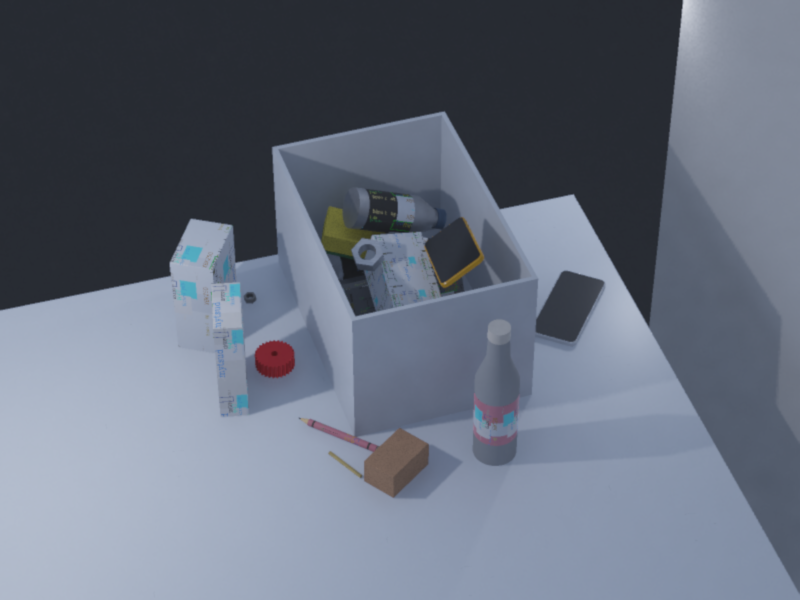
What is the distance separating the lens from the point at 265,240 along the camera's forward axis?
15.055ft

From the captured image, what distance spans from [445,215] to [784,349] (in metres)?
0.521

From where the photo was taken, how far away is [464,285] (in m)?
3.190

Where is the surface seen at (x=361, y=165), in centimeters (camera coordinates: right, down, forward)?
(-5.6, -19.6, 315.1)

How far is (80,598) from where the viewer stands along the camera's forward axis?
9.061ft

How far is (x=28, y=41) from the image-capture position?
511.2 centimetres

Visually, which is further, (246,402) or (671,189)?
(671,189)

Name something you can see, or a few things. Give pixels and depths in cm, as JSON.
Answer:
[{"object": "box", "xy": [196, 279], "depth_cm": 299.8}, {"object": "bottle", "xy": [496, 400], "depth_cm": 284.3}]

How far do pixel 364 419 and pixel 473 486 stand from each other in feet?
0.584

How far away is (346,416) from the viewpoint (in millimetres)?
2992

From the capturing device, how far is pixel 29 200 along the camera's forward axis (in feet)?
15.375

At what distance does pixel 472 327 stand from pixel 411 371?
0.103 metres

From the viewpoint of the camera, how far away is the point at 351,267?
124.70 inches

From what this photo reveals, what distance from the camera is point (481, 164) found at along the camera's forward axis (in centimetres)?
477.3

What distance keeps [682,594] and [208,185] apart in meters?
2.198

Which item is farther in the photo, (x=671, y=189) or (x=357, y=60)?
(x=357, y=60)

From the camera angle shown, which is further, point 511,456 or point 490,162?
point 490,162

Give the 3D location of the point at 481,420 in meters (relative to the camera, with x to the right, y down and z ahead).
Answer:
(0.109, 0.161, 2.880)
